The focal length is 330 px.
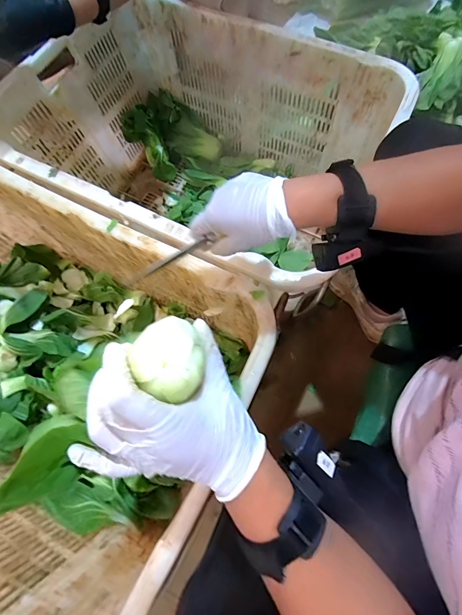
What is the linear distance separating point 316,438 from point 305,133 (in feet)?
2.270

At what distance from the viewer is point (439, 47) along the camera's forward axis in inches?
26.54

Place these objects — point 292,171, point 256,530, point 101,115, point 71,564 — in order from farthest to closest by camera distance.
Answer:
1. point 292,171
2. point 101,115
3. point 71,564
4. point 256,530

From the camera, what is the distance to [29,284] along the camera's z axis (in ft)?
2.427

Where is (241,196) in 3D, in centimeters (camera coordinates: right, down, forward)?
(1.0, -11.1, 31.9)

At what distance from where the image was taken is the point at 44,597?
0.450 meters

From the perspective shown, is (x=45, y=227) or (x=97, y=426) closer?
(x=97, y=426)

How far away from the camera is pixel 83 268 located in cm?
82.7

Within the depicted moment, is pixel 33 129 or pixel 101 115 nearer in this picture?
pixel 33 129

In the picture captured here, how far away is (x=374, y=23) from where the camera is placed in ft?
2.537

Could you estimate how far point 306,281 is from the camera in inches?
17.08

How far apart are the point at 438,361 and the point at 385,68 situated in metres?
0.492

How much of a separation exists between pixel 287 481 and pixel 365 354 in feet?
1.773

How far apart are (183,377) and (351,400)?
596 mm

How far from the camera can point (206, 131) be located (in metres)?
0.877

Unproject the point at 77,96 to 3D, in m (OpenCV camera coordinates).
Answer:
(-0.325, -0.448, 0.679)

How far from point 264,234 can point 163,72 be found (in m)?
0.709

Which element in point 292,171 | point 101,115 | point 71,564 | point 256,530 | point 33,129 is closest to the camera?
point 256,530

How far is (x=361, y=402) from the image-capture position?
2.374ft

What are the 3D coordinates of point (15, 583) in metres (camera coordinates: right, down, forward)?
(-0.259, 0.332, 0.454)

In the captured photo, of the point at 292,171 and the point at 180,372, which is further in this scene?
the point at 292,171

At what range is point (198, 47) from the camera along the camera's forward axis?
2.173 ft

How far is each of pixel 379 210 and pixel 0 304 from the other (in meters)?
0.758
